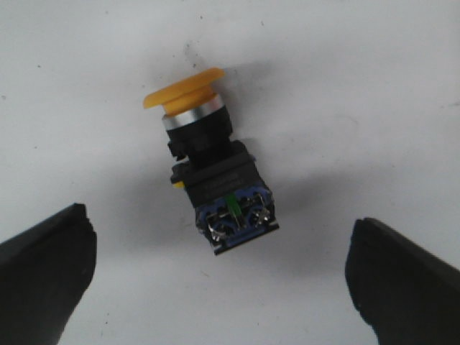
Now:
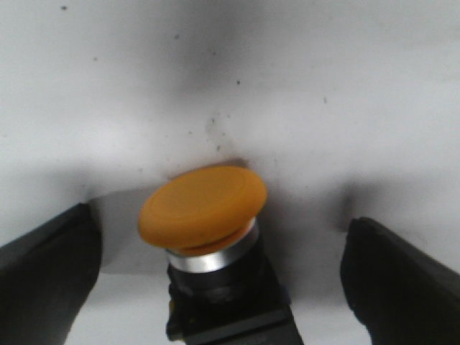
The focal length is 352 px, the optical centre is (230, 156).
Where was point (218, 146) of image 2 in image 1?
[194, 64]
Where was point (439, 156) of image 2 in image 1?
[352, 55]
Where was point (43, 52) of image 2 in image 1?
[73, 10]
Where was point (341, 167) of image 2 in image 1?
[283, 71]
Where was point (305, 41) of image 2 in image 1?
out of view
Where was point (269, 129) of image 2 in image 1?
[227, 48]
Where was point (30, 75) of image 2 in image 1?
[65, 27]
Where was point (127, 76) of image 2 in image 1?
[128, 21]
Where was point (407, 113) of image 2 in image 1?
[322, 27]
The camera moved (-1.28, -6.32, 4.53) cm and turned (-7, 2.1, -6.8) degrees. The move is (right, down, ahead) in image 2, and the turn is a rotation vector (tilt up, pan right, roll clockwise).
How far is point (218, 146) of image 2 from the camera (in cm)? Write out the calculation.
Match in image 1: (194, 64)
Lens distortion: small
Corrected for the turn = (194, 64) rotated by (7, -2.1, 6.8) degrees = (193, 11)
Disparity in y = 11 - 146 = -135 px
Pixels from centre = 11 - 156 = -145 px
Depth = (focal length × move down - pixels from centre × move ahead) / disparity = (352 × (-6.32) - (-145) × 4.53) / (-135) = (-2224.64 - (-656.85)) / (-135) = -1567.79 / (-135) = 11.6 cm
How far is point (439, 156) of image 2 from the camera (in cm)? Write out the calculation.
Match in image 1: (352, 55)
Lens distortion: small
Corrected for the turn = (352, 55) rotated by (7, -2.1, 6.8) degrees = (356, 23)
Disparity in y = 23 - 156 = -133 px
Pixels from centre = 23 - 156 = -133 px
Depth = (focal length × move down - pixels from centre × move ahead) / disparity = (352 × (-6.32) - (-133) × 4.53) / (-133) = (-2224.64 - (-602.49)) / (-133) = -1622.15 / (-133) = 12.2 cm
